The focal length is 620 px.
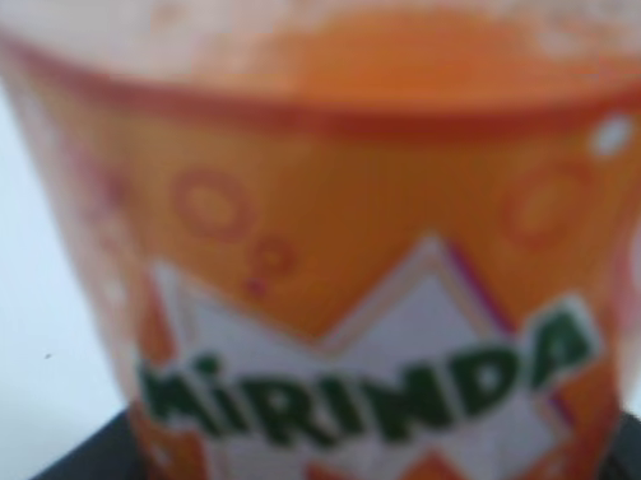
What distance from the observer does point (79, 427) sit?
0.720 ft

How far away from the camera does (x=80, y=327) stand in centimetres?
24.9

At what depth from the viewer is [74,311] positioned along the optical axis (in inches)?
10.07

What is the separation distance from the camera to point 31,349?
243 mm

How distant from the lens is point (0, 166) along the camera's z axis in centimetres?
32.6

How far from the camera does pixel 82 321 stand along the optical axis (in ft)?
0.827

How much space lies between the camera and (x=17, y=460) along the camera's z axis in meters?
0.212
